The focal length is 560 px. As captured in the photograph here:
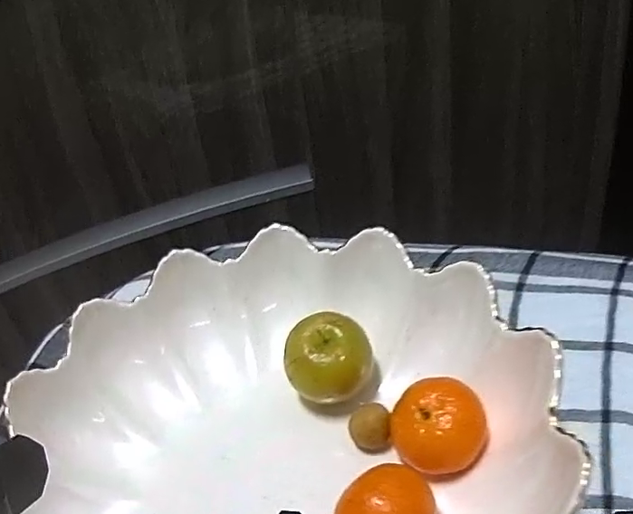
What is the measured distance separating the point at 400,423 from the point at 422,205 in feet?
1.710

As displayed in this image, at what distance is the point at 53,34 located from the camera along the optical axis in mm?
526

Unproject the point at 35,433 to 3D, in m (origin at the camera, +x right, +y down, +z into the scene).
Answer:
(-0.157, 0.084, 0.266)

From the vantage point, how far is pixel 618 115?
2.109 ft

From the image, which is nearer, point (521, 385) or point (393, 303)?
point (521, 385)

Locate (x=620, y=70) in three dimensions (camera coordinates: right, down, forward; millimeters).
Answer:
(368, -260, 615)

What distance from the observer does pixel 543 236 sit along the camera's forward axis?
79.7cm

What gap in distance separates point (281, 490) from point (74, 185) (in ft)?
1.639

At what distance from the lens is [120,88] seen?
0.578 meters

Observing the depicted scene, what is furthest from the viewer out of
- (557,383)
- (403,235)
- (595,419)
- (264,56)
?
(403,235)

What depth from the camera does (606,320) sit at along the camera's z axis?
31.4 centimetres

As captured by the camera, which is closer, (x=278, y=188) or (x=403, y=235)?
(x=278, y=188)

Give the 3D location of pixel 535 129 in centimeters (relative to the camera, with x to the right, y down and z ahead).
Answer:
(28.0, -17.9, 69.4)

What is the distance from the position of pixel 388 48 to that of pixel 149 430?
19.04 inches

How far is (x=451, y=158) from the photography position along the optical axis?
0.701m

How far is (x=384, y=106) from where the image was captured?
650 mm

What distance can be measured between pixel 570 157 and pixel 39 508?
0.744 metres

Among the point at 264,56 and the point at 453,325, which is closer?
the point at 453,325

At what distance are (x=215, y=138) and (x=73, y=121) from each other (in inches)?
6.67

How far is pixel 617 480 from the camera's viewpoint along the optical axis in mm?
228

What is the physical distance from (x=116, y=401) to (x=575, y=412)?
26.0cm

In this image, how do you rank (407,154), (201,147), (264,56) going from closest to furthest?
1. (264,56)
2. (201,147)
3. (407,154)

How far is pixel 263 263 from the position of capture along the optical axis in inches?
13.14
